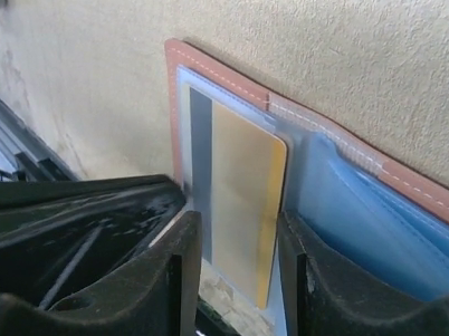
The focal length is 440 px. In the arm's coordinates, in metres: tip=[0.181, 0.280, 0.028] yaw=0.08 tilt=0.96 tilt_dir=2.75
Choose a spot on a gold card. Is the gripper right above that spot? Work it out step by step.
Gold card: at (249, 156)
Spot straight below the gripper: (269, 206)
Gap right in the image: about -0.011 m
Gap up in the image: about 0.016 m
Image right, in the arm's axes = (cos(yaw), sin(yaw)) = (cos(0.08), sin(0.08)) = (0.997, 0.080)
Image up, in the arm's axes = (-sin(yaw), cos(yaw)) = (-0.080, 0.997)
Move = gap right * image right + gap up * image up = -0.011 * (0.997, 0.080) + 0.016 * (-0.080, 0.997) = (-0.012, 0.015) m
Goal = tip + move = (0.181, 0.280) + (-0.012, 0.015) = (0.169, 0.295) m
Distance to move = sqrt((-0.012)^2 + 0.015^2) = 0.019 m
Lined up (within 0.02 m)? 0.019 < 0.02, so yes
